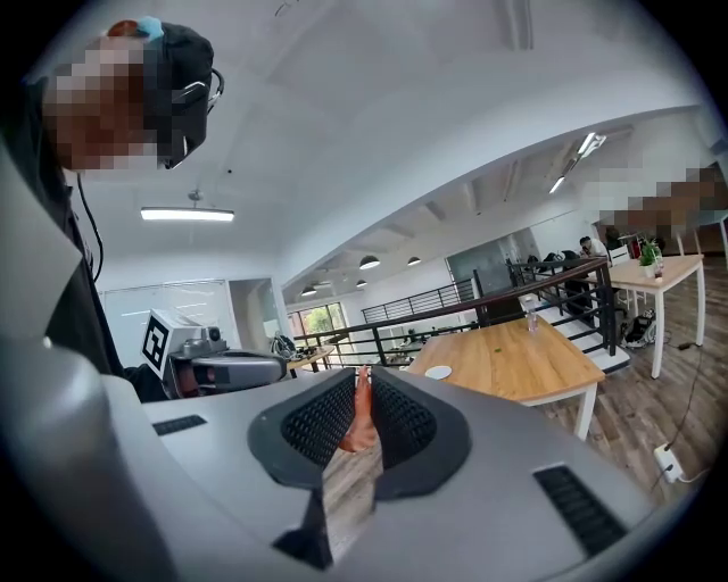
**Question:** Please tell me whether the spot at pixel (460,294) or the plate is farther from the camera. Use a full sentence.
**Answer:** Depth comparison of the spot at pixel (460,294) and the plate: the farther is the spot at pixel (460,294).

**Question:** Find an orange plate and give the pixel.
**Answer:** There isn't an orange plate in this view.

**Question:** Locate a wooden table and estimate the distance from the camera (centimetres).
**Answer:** (518,362), 66 centimeters

